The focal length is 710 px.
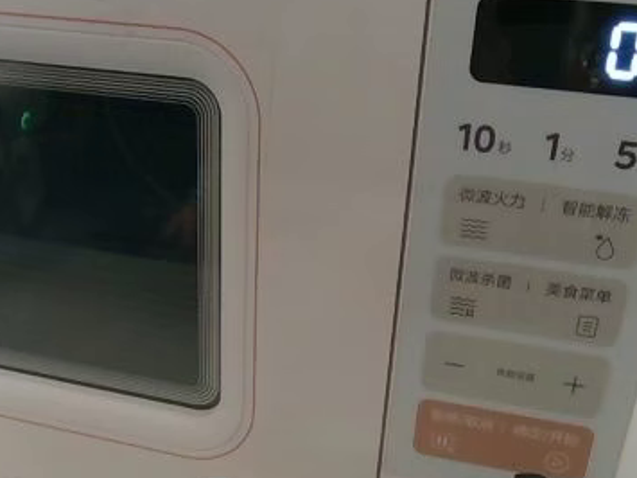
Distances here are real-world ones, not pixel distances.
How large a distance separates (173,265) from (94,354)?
0.06 metres

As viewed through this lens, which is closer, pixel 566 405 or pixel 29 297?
pixel 566 405

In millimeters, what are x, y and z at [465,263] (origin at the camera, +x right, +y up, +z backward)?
(46, -8, -221)

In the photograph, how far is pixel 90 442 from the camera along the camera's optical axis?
0.29m

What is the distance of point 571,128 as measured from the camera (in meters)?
0.20

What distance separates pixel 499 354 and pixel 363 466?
0.228ft

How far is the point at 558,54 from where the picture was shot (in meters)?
0.20

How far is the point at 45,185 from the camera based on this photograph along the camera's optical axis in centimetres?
26.0

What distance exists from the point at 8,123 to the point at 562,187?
0.19 m

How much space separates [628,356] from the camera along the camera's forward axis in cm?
21.8

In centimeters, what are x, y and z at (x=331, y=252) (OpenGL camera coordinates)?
(0.4, -0.5, -23.4)

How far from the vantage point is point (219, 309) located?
25.5cm

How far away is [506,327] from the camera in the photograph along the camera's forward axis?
0.23 meters

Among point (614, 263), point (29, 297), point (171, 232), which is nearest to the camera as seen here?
point (614, 263)

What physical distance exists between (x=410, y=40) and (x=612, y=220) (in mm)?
79

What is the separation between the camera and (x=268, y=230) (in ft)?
0.78

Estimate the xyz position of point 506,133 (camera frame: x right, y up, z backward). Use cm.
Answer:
(5.5, 3.0, -20.5)

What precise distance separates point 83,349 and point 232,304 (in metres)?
0.07

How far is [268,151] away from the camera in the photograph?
22.8 centimetres

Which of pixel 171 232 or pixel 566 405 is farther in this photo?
pixel 171 232

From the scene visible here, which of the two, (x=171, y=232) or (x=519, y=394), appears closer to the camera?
(x=519, y=394)

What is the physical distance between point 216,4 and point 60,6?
53 millimetres

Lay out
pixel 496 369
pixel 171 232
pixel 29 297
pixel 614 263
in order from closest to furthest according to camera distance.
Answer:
pixel 614 263 < pixel 496 369 < pixel 171 232 < pixel 29 297
